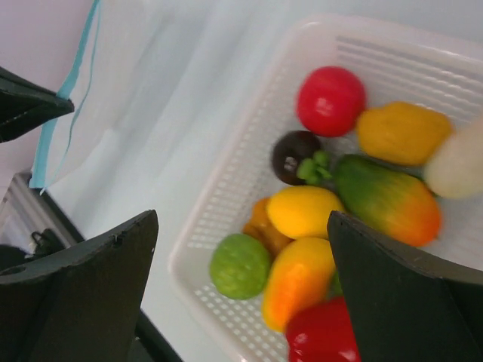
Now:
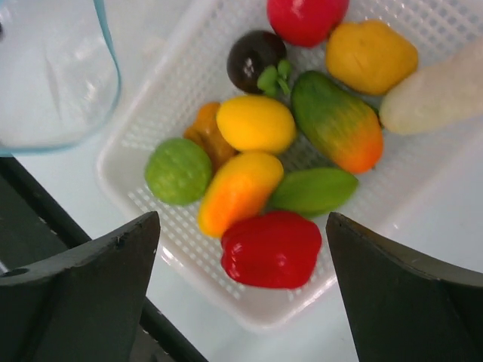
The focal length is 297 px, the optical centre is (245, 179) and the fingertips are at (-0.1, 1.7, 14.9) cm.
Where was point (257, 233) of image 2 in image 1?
[319, 321]
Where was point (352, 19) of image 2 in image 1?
[376, 105]
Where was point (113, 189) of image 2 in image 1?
[182, 288]
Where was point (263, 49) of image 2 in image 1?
[298, 145]
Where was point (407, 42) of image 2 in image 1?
[433, 112]
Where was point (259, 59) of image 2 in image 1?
[297, 154]
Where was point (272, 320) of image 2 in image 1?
out of view
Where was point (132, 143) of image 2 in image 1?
[197, 244]
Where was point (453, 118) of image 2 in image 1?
out of view
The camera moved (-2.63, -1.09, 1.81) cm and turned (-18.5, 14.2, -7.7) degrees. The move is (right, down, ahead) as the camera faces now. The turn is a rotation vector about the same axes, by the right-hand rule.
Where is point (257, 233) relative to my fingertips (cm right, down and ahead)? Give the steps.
In image 1: (319, 321)
Lens distortion: small
With the camera's turn undone = (319, 321) rotated by (18.5, -14.2, 7.7) degrees = (229, 217)
Parallax in x = 229 - 257 = -28 px
Pixels from centre = 229 - 245 = -16 px
Depth = (focal length * move right - pixels from centre * move ahead) / parallax = (297 * (-2.63) - (-16) * 1.81) / (-28) = (-781.11 - (-28.96)) / (-28) = -752.15 / (-28) = 26.9 cm
Right of the camera = (x - centre x) * depth / focal length = (257 - 245) * 26.9 / 297 = 1.1 cm
Down from the camera = (y - centre y) * depth / focal length = (233 - 179) * 26.9 / 297 = 4.9 cm
Offset = (right, down, depth) - fingertips = (1.1, 4.9, 26.9) - (-0.1, 1.7, 14.9) = (1.2, 3.2, 12.0) cm
Between the fingers? no
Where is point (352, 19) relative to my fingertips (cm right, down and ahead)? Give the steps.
In image 1: (376, 105)
Lens distortion: small
With the camera's turn undone = (376, 105) rotated by (18.5, -14.2, 7.7) degrees = (321, 17)
Parallax in x = 321 - 352 = -31 px
Pixels from centre = 321 - 245 = 76 px
Depth = (focal length * move right - pixels from centre * move ahead) / parallax = (297 * (-2.63) - 76 * 1.81) / (-31) = (-781.11 - 137.56) / (-31) = -918.67 / (-31) = 29.6 cm
Right of the camera = (x - centre x) * depth / focal length = (352 - 245) * 29.6 / 297 = 10.7 cm
Down from the camera = (y - centre y) * depth / focal length = (19 - 179) * 29.6 / 297 = -15.9 cm
Offset = (right, down, depth) - fingertips = (10.7, -15.9, 29.6) - (-0.1, 1.7, 14.9) = (10.8, -17.6, 14.7) cm
Between the fingers? no
